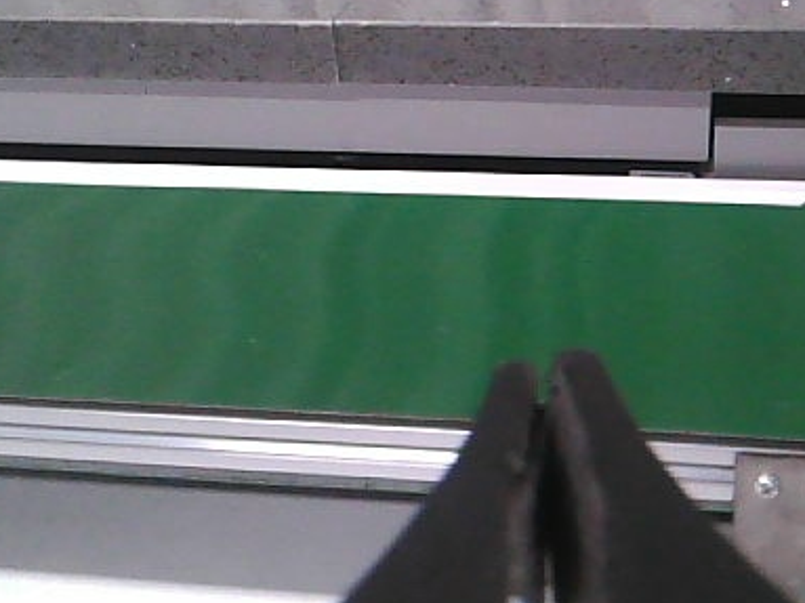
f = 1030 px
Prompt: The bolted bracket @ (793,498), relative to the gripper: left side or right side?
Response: Right.

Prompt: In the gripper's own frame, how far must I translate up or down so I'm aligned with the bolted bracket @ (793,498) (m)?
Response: 0.127 meters down.

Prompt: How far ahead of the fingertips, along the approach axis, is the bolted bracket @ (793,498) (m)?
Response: About 0.145 meters.

